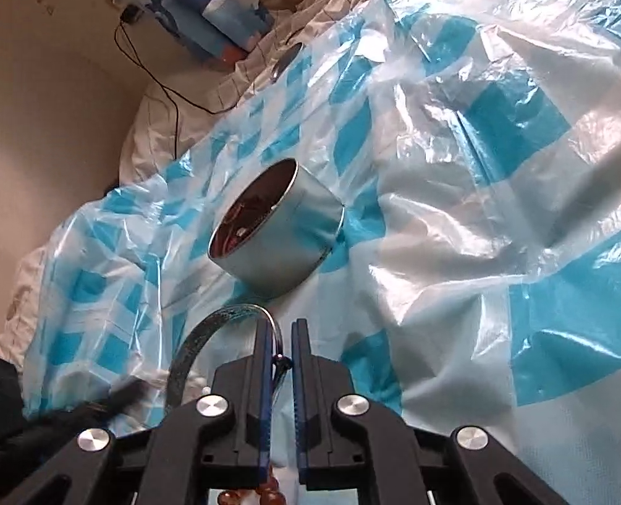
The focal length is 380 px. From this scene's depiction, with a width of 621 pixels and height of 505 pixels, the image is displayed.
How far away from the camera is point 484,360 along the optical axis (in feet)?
0.370

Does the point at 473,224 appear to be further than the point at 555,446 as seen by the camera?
Yes

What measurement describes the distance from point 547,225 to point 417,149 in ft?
0.327

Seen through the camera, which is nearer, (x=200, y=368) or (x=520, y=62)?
(x=520, y=62)

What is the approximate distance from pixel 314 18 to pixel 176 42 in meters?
0.607

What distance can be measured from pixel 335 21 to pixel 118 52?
900 millimetres

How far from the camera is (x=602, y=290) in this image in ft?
0.312

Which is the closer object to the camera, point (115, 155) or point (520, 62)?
point (520, 62)

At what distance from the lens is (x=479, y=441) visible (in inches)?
2.63

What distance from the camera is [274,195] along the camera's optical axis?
306mm

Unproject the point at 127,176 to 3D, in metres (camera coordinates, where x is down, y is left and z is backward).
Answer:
(-0.183, 0.441, -0.833)

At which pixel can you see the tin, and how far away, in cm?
[280, 237], 24.3 cm

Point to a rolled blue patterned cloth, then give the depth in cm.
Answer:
(200, 11), 79.8 cm

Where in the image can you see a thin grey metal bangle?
(212, 329)

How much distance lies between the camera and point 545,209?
0.133m

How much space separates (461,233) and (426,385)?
0.071 metres

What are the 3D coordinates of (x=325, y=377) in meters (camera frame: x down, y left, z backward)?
(0.032, -0.004, -0.095)

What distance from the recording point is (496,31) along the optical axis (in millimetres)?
191

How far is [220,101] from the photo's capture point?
86.4cm

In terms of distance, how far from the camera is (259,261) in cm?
25.0
